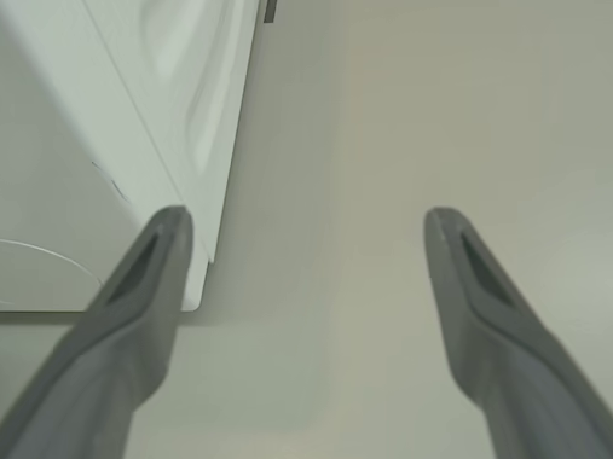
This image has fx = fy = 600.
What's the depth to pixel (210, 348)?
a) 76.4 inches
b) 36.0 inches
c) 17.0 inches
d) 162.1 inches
c)
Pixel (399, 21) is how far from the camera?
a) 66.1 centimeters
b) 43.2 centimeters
a)
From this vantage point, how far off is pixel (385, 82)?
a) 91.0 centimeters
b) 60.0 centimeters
b)
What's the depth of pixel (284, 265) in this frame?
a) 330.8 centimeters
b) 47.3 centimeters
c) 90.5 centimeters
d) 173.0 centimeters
b)
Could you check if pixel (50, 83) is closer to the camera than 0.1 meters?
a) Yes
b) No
b)
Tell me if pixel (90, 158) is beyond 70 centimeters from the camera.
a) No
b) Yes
a)
